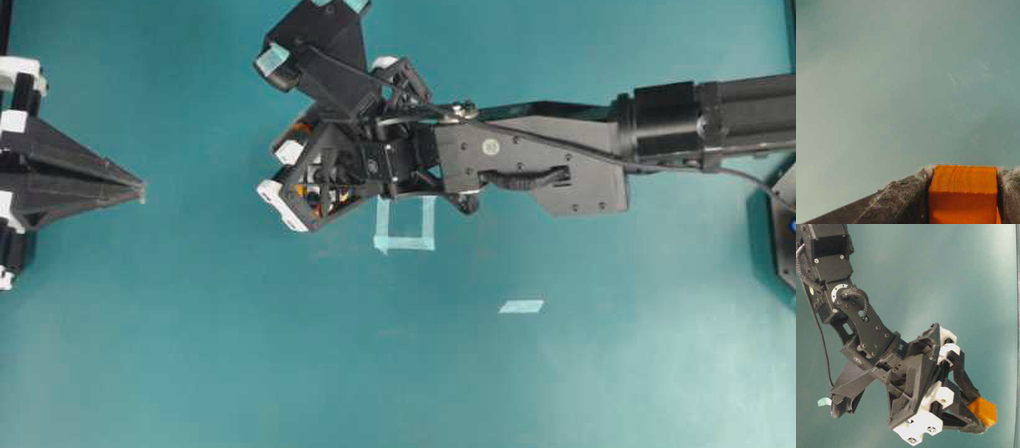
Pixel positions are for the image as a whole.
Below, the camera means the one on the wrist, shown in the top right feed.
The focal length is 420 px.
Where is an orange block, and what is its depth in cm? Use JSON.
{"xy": [963, 206], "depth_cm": 13.2}
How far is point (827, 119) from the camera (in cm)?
31.5
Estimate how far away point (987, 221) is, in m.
0.13
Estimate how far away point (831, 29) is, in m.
0.33
